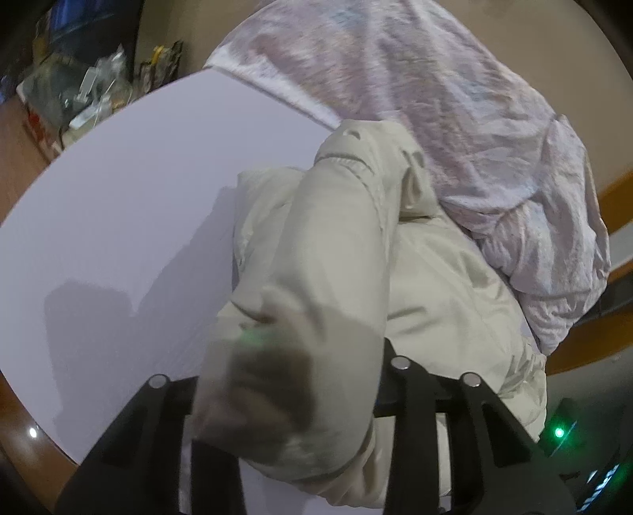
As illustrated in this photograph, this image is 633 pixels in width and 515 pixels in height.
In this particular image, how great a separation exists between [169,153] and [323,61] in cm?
27.3

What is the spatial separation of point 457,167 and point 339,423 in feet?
1.311

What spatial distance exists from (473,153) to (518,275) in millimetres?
297

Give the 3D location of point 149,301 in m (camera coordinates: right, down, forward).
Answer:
(-0.100, 0.025, 0.120)

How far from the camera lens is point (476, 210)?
1.159ft

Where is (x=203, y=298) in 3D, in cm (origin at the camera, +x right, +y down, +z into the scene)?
(-7.0, 2.4, 13.8)

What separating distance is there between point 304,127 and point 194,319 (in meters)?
0.251

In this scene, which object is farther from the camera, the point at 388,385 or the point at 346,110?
the point at 346,110

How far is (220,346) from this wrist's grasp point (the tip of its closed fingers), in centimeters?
7.1

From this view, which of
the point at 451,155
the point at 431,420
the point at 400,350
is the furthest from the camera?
the point at 451,155

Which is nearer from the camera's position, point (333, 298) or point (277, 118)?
point (333, 298)

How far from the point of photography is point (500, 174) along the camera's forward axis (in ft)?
1.043

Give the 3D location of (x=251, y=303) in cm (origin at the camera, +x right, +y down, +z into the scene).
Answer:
(-2.0, 1.4, 7.4)

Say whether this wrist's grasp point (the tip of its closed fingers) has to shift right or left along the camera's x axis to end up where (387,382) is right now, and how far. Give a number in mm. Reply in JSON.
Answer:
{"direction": "right", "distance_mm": 25}

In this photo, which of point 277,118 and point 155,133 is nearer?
point 155,133

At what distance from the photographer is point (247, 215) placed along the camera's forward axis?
0.139 metres

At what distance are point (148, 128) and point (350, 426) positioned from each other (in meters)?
0.261

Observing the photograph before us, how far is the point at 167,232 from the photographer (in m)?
0.144

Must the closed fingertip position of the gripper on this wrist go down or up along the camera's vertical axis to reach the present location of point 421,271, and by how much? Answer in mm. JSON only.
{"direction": "up", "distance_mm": 26}

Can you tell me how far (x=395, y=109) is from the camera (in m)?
0.300

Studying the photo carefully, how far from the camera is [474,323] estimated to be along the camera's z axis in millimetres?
171

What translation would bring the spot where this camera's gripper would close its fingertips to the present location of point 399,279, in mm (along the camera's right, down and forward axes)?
(59, -21, 33)

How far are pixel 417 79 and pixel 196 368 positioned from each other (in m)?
0.419

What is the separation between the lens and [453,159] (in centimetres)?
31.9

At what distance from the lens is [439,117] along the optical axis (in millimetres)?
287

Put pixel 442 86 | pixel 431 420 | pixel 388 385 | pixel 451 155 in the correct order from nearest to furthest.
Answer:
pixel 431 420, pixel 388 385, pixel 442 86, pixel 451 155

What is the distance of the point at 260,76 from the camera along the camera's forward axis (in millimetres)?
272
